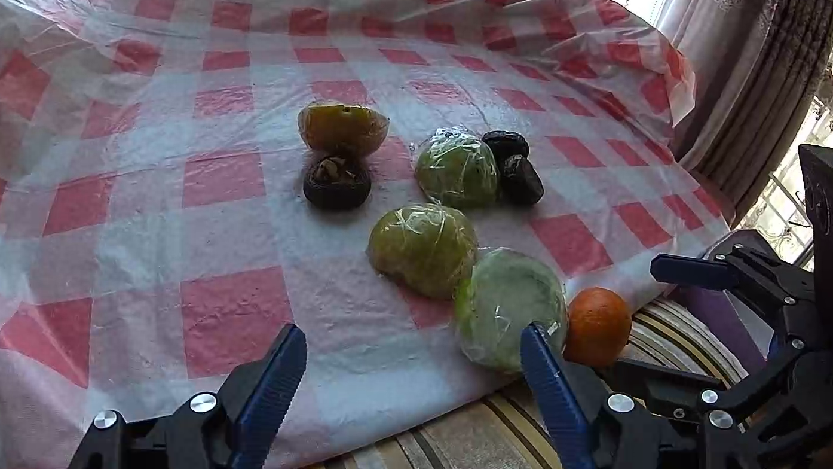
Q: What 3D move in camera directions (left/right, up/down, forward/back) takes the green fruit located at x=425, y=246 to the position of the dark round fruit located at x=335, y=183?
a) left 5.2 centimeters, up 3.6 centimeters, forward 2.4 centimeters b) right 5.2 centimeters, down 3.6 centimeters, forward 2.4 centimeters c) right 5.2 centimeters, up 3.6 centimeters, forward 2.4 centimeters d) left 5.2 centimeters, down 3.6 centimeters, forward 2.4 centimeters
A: a
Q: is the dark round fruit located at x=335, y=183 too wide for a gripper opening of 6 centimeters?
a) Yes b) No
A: b
